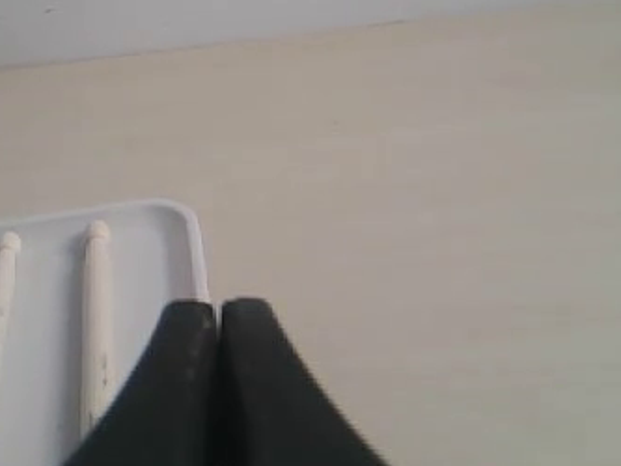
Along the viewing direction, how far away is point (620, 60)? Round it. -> 24 in.
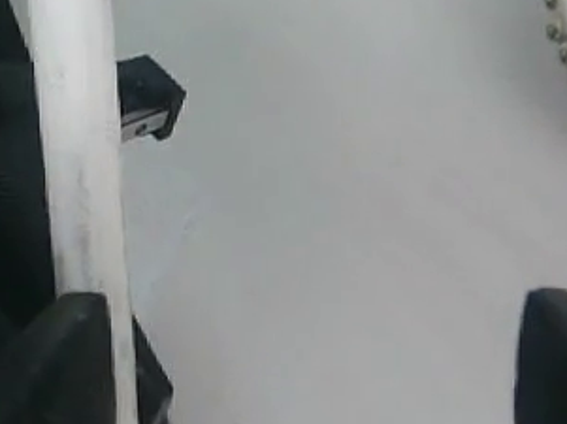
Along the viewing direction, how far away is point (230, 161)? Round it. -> 22 in.
